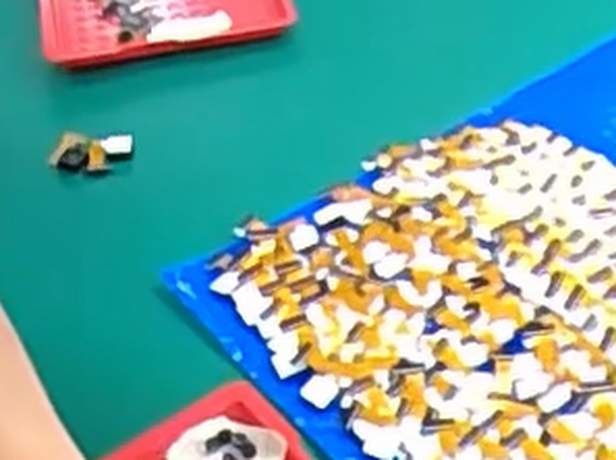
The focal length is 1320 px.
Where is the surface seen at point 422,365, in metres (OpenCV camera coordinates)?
(0.032, 0.039, 0.382)

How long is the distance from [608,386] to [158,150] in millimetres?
181

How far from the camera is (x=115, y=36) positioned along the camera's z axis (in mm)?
511

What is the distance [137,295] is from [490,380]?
0.11 metres

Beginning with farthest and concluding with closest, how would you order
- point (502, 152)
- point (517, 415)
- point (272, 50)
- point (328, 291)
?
point (272, 50) → point (502, 152) → point (328, 291) → point (517, 415)

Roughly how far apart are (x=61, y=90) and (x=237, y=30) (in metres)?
0.07

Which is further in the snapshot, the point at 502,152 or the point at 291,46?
the point at 291,46

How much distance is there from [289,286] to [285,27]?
142 millimetres

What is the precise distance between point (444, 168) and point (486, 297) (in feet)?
0.19

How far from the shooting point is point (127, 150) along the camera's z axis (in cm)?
46.5

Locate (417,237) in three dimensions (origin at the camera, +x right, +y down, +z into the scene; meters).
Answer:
(0.035, 0.002, 0.421)

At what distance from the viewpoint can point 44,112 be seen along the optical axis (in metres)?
0.48

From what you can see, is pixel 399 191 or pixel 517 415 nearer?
pixel 517 415

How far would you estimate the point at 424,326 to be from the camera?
15.53 inches

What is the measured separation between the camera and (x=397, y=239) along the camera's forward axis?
16.62 inches

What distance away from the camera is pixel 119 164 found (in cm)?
46.2

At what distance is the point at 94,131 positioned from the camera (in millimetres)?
474

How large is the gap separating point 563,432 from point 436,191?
0.10 meters

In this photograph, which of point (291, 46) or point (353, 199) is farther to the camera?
point (291, 46)

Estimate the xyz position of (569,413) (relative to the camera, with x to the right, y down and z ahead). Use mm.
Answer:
(71, 50, 366)

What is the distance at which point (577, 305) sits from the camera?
39.5 cm

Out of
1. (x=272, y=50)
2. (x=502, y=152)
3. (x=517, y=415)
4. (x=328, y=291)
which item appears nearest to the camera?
(x=517, y=415)

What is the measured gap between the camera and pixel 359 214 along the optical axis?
432mm
